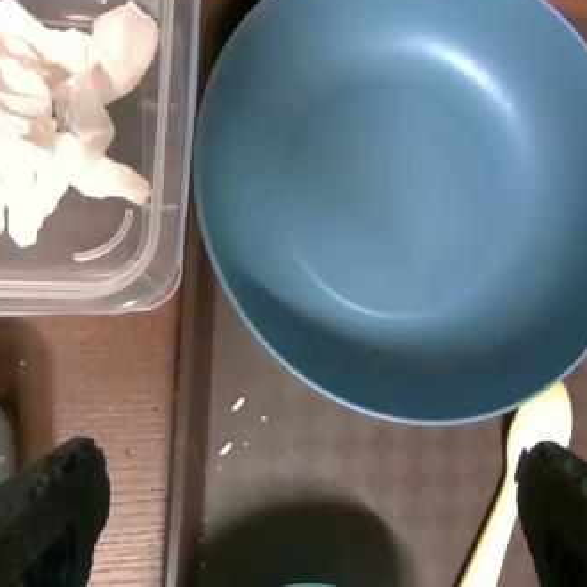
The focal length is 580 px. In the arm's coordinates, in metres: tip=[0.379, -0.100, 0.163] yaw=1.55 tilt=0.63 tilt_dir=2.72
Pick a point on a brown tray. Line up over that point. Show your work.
Brown tray: pixel (340, 500)
Spot straight below the gripper: (206, 384)
Gap right in the picture ≈ 0.063 m
Gap up in the picture ≈ -0.055 m
Picture right, in the arm's axes = (cos(yaw), sin(yaw)) = (cos(1.55), sin(1.55)) = (0.021, 1.000)
Picture up, in the arm's axes = (-sin(yaw), cos(yaw)) = (-1.000, 0.021)
Move = gap right × picture right + gap up × picture up = 0.063 × (0.021, 1.000) + (-0.055) × (-1.000, 0.021) = (0.056, 0.062) m
Goal = tip + move = (0.379, -0.100) + (0.056, 0.062) = (0.435, -0.038) m
Length of the move = √(0.056² + 0.062²) = 0.084 m
Already lined up (within 0.02 m)? 0.084 ≥ 0.02, so no
